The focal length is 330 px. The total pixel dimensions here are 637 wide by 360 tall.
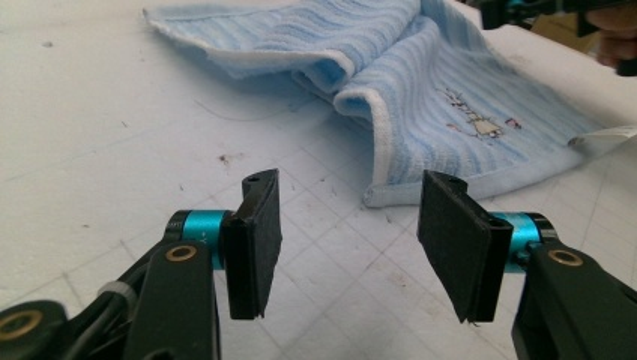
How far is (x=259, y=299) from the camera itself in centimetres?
7.3

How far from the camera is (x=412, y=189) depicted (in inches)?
6.63

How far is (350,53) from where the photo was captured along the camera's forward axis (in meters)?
0.212

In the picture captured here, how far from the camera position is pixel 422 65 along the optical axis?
0.248 metres

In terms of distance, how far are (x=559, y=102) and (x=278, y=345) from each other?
32.4 centimetres

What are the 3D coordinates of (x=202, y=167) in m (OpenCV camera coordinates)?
(-0.056, -0.006, 0.160)

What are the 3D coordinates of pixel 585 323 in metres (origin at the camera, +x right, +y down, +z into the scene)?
(0.042, 0.023, 0.051)

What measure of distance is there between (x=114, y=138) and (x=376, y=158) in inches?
5.16

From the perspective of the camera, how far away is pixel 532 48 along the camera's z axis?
16.60 inches

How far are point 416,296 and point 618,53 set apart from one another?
28.4cm

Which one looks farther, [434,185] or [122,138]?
[122,138]

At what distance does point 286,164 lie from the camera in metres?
0.172

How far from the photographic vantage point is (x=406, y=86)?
21.0 centimetres

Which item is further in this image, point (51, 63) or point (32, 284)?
point (51, 63)

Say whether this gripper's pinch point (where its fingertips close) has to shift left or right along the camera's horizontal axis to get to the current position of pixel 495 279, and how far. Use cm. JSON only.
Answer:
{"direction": "right", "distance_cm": 2.8}

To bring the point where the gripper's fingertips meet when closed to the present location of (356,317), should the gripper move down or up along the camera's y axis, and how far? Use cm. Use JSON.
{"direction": "down", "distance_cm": 4.5}

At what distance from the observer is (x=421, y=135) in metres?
0.204

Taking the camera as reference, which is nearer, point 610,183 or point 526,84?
point 610,183

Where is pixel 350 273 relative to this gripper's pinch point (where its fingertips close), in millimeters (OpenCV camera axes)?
(3, 32, 21)

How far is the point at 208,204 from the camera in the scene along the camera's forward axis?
144 mm

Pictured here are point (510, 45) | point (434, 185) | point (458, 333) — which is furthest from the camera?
point (510, 45)

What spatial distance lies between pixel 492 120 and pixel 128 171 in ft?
0.809

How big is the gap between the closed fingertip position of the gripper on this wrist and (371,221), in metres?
0.048

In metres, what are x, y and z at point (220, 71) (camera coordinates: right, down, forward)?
(-0.068, -0.076, 0.228)

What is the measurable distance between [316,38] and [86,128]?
0.157 metres

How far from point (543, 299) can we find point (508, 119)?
235 mm

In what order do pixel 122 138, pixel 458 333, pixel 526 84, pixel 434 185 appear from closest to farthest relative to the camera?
pixel 434 185
pixel 458 333
pixel 122 138
pixel 526 84
